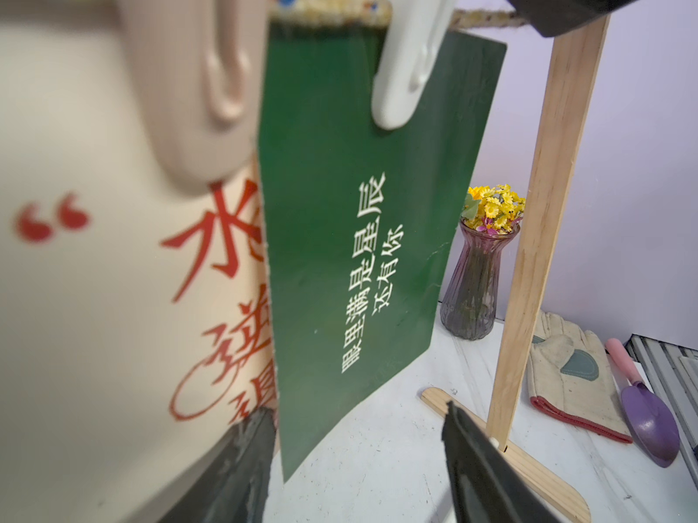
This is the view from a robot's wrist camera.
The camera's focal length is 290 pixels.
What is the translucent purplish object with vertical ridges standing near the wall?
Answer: It is a glass vase.
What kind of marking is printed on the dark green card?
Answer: It has white Chinese characters printed on it.
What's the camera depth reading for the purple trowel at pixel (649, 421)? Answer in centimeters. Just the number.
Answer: 40.1
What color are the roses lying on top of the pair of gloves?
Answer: There are no roses on the gloves; the only flowers in view are in a vase.
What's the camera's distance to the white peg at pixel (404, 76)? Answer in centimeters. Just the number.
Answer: 7.0
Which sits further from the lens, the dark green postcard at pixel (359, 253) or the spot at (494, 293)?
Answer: spot at (494, 293)
